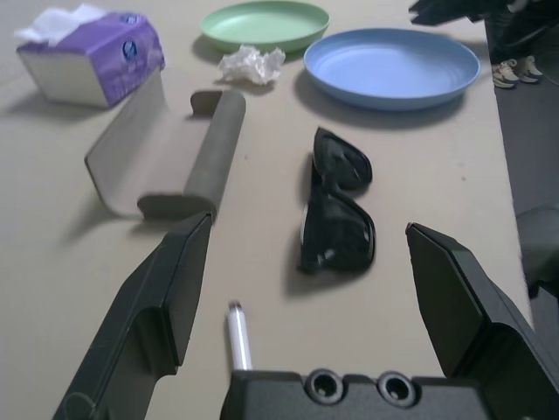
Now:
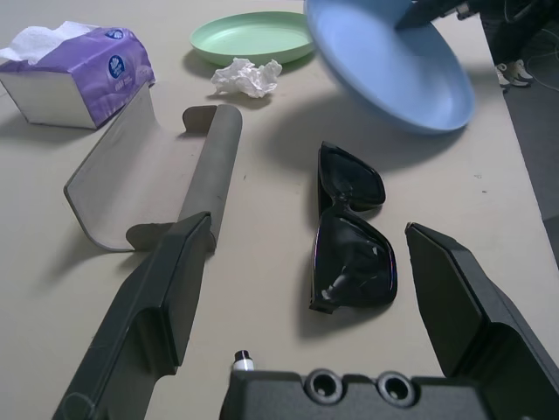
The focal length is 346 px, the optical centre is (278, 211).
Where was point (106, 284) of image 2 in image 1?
[119, 246]
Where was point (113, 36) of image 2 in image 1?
[128, 21]
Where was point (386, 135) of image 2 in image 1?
[379, 123]
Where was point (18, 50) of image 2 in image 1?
[39, 31]
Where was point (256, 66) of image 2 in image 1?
[261, 54]
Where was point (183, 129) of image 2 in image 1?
[191, 112]
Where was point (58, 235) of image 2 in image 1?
[76, 202]
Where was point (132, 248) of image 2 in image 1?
[142, 216]
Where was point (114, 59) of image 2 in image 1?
[128, 43]
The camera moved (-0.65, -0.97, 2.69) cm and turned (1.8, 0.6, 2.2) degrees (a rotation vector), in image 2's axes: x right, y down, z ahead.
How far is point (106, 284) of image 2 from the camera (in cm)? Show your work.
In image 1: (119, 246)
Lens distortion: small
Corrected for the turn = (119, 246) rotated by (-1.8, -0.6, -2.2) degrees = (116, 263)
Disparity in y = 263 - 284 = -21 px
Pixels from centre = 263 - 211 = 52 px
Depth = (focal length * move down - pixels from centre * move ahead) / disparity = (346 * (-0.97) - 52 * 2.69) / (-21) = (-335.62 - 139.88) / (-21) = -475.5 / (-21) = 22.6 cm
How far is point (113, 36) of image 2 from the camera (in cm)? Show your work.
In image 1: (128, 21)
Lens distortion: small
Corrected for the turn = (128, 21) rotated by (-1.8, -0.6, -2.2) degrees = (119, 40)
Disparity in x = 119 - 113 = 6 px, too small to triangulate
Depth ≈ 37.6 cm
